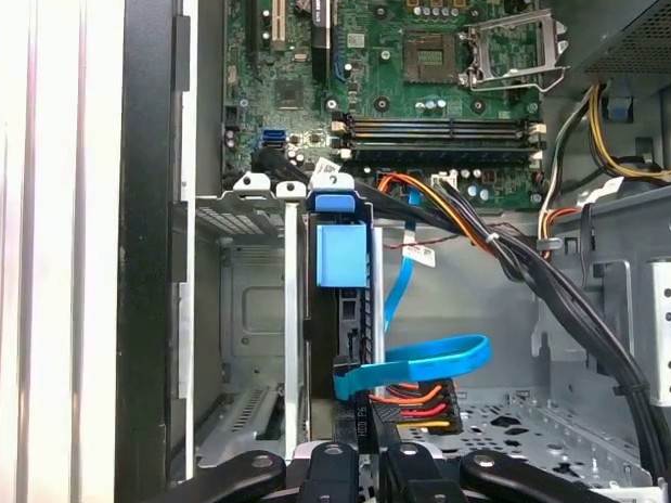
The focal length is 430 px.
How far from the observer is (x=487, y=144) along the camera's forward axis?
1.079 feet

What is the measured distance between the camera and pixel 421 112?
1.087 feet

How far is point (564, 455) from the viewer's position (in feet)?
0.739

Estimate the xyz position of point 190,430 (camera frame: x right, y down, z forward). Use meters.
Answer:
(-0.056, 0.069, 0.163)

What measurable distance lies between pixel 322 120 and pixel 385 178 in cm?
7.4

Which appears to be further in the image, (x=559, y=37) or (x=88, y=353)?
(x=559, y=37)

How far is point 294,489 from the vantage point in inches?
3.84

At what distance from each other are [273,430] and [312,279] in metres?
0.099

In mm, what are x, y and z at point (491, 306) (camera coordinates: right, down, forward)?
(124, 44, 341)

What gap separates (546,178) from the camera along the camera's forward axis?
0.336 metres

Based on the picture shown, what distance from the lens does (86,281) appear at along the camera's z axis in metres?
0.158

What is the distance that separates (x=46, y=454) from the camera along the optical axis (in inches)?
6.05

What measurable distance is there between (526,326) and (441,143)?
0.159 meters

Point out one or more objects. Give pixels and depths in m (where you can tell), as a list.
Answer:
- coloured power plug (411, 401): 0.178 m
- disk (340, 256): 0.180 m
- blue data cable (425, 365)

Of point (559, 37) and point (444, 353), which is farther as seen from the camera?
point (559, 37)

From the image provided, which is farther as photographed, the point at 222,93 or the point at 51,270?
the point at 222,93

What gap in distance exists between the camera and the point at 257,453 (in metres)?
0.106

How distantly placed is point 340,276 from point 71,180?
0.110 m
